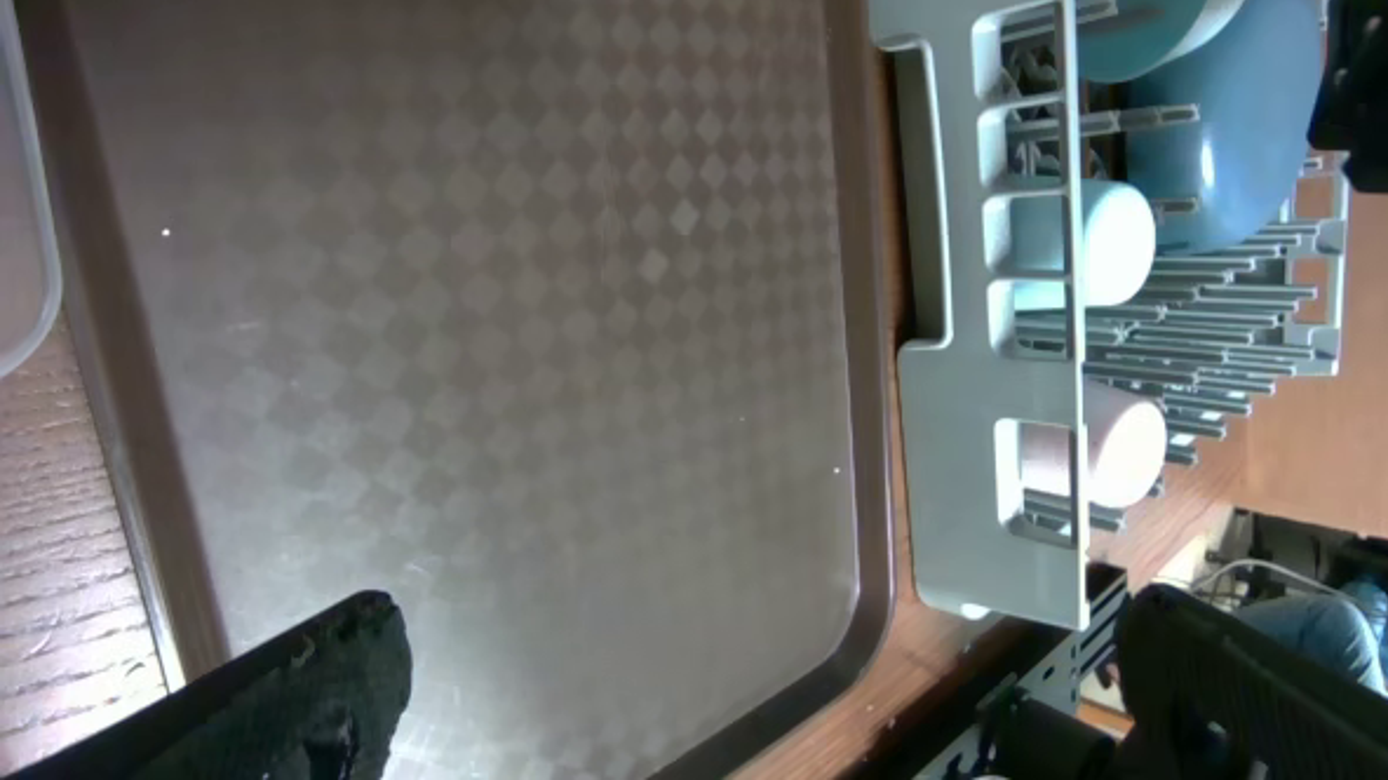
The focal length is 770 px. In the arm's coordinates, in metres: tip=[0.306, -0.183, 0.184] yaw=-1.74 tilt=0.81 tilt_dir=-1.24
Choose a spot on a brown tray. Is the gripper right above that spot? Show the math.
Brown tray: pixel (461, 182)
Spot straight below the gripper: (338, 418)
Error right in the image ~ 0.039 m
Error up in the image ~ 0.075 m
Image right, in the arm's axes = (cos(yaw), sin(yaw)) = (cos(-1.74), sin(-1.74)) = (-0.168, -0.986)
Image up, in the arm's axes = (-sin(yaw), cos(yaw)) = (0.986, -0.168)
Move = error right * image right + error up * image up = 0.039 * (-0.168, -0.986) + 0.075 * (0.986, -0.168) = (0.067, -0.051) m
Target = tip + move = (0.306, -0.183) + (0.067, -0.051) = (0.373, -0.234) m
Length of the move = sqrt(0.067**2 + (-0.051)**2) = 0.084 m
Lined up (within 0.02 m)? 0.084 >= 0.02, so no
